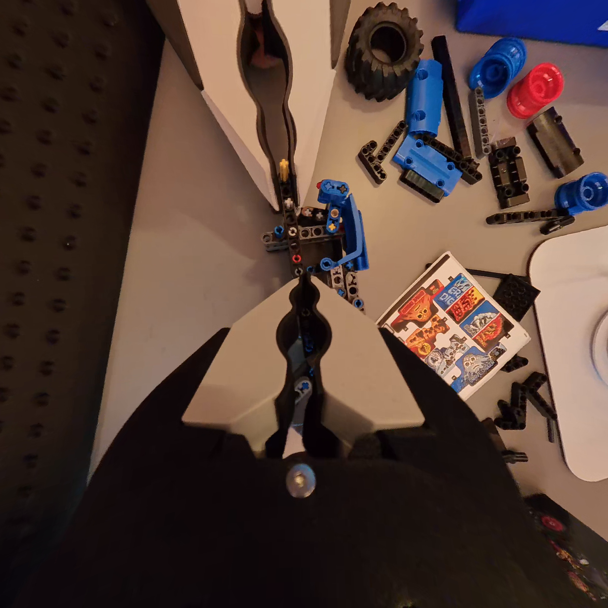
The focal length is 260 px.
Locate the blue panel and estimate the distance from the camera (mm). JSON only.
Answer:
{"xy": [353, 230], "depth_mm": 141}

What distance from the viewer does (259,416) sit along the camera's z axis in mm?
67

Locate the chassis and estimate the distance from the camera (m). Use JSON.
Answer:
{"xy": [297, 243], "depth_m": 0.151}

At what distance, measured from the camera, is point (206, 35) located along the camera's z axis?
11.0 centimetres

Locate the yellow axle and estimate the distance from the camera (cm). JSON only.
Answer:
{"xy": [283, 167], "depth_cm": 13.9}

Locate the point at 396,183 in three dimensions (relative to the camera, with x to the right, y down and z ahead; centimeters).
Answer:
(7.8, -10.1, 21.5)

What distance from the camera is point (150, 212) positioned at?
0.195 meters

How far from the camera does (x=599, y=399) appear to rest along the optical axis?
9.19 inches

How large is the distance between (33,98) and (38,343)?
160mm

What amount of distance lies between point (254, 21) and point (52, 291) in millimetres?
206

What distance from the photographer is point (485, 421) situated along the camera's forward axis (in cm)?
22.4

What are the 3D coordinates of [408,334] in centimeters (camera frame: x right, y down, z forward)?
(9.0, 2.6, 21.8)

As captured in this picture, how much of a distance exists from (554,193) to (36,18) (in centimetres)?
41.1

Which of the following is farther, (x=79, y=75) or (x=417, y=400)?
(x=79, y=75)

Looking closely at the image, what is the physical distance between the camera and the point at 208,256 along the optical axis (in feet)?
0.659

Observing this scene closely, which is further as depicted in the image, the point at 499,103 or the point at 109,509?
the point at 499,103

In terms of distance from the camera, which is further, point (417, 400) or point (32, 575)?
point (32, 575)

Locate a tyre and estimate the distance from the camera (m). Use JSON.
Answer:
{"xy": [383, 49], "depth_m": 0.206}

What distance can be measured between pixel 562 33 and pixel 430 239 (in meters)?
0.205

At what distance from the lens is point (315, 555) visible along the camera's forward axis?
41mm

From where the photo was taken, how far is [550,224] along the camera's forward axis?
8.85 inches
